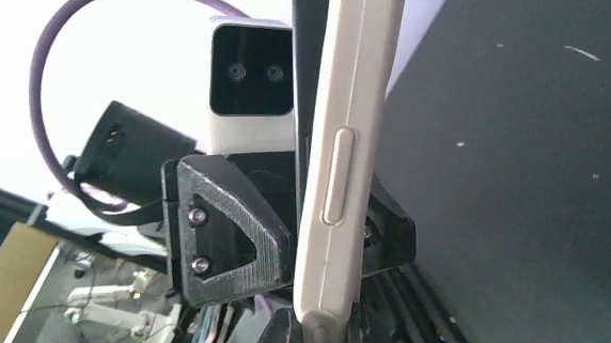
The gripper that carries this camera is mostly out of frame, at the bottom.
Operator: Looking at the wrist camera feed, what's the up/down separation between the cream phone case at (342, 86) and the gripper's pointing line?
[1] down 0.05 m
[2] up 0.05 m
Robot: 2
